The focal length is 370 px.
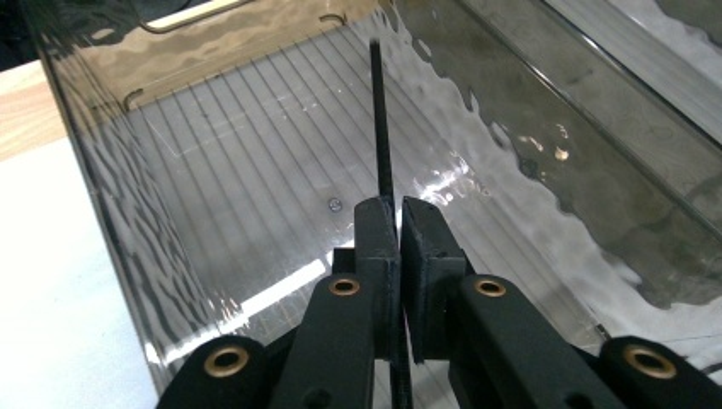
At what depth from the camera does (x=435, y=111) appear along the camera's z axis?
0.209 meters

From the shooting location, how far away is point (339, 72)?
0.753ft

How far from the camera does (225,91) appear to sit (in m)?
0.222

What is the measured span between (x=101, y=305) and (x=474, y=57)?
0.667 ft

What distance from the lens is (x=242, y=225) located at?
7.35 inches

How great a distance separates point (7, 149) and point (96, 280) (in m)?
0.108

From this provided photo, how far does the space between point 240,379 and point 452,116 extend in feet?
0.568

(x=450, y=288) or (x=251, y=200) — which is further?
(x=251, y=200)

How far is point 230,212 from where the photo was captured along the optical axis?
0.190 meters

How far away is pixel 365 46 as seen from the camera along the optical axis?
0.238 m

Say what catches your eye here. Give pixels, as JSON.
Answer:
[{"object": "black chopstick", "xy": [380, 128]}]

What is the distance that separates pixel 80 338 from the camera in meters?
0.163

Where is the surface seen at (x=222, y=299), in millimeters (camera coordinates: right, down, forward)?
(-65, 44, 171)

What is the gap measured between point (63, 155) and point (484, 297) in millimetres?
233

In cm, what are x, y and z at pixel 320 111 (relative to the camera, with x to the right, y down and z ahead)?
(-2.4, -5.4, 21.7)

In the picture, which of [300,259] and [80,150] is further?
[300,259]

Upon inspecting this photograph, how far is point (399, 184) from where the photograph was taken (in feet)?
0.651
